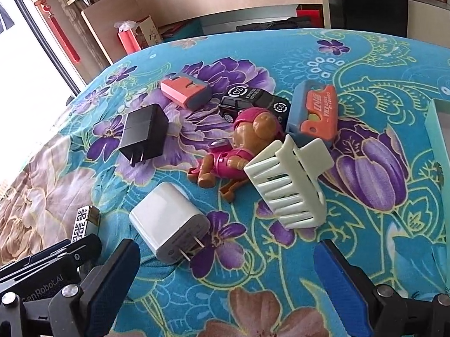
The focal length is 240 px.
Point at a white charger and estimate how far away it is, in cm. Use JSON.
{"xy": [166, 221], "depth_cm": 14.7}
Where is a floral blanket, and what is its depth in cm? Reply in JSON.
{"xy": [235, 329], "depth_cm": 11.8}
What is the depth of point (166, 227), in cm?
14.4
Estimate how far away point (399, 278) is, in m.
0.105
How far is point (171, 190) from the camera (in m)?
0.163
